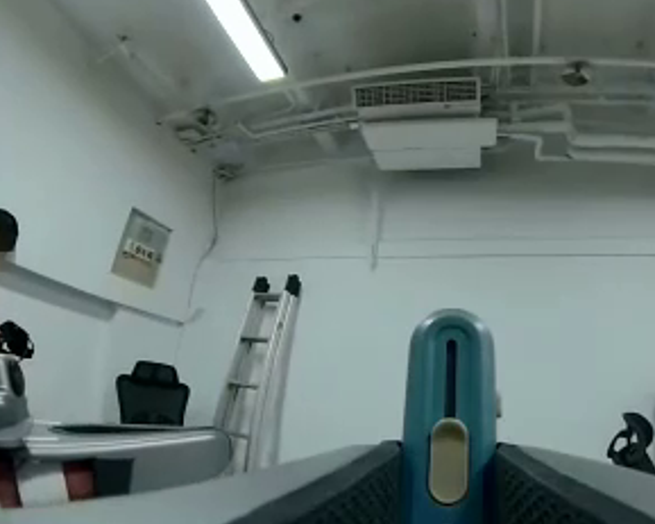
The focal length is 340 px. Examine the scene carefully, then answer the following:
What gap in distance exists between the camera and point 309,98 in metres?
12.75

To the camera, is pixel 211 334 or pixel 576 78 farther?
pixel 211 334

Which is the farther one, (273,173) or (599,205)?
(273,173)

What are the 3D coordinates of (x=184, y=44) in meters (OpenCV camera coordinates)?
(-5.311, -7.541, 11.761)

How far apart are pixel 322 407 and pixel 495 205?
9.34 m

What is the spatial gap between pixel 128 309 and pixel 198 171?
6762 millimetres

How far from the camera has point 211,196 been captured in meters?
17.14

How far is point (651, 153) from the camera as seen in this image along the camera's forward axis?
792.5 cm

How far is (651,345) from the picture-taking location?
7.43 m

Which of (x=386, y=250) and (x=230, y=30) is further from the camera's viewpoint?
(x=386, y=250)

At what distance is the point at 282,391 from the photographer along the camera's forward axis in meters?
12.26

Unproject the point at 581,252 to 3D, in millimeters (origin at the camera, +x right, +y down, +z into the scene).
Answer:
(8228, -452, 9567)

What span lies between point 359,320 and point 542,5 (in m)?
11.92

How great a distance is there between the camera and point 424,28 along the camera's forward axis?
32.442 ft

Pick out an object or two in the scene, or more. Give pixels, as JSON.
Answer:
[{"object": "teal utility knife", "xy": [445, 484]}]

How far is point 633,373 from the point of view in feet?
24.42

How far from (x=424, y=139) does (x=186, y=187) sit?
10445 millimetres

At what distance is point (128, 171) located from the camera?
13.33 m
